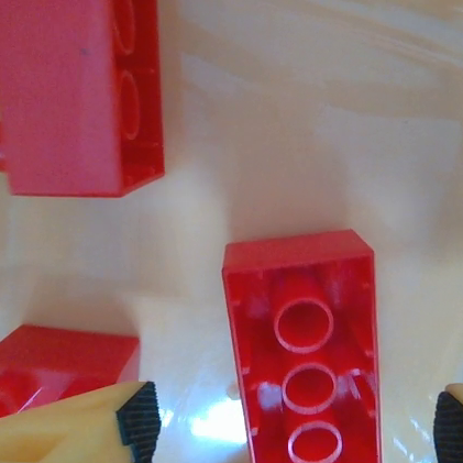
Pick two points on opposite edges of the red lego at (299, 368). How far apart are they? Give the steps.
True size ≈ 3.1 cm
Opposite edges: (237, 376), (376, 360)
Size in pixels = √((376 − 237)² + (376 − 360)²) = 140 px
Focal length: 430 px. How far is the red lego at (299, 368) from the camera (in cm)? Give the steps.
Distance = focal length × true size / size in pixels = 430 × 3.1 / 140 = 9.5 cm
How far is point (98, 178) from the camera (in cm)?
7.4
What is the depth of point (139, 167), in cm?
8.7
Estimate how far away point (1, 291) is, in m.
0.104
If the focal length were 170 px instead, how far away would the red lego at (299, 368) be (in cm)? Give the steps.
Distance = focal length × true size / size in pixels = 170 × 3.1 / 140 = 3.8 cm
